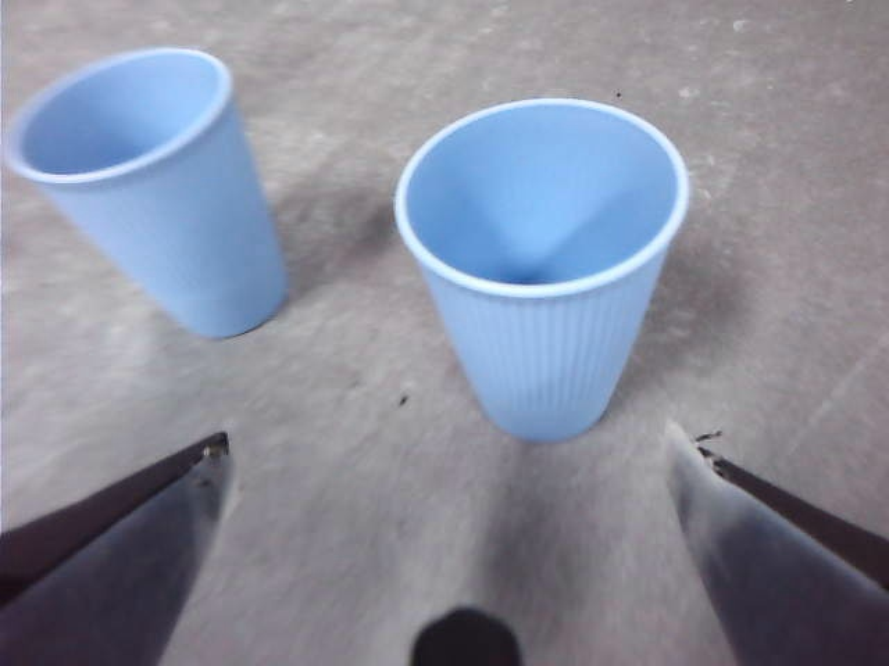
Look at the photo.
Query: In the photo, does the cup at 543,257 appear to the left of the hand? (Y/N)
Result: N
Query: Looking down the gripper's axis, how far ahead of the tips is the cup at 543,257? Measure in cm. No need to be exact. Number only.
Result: 13
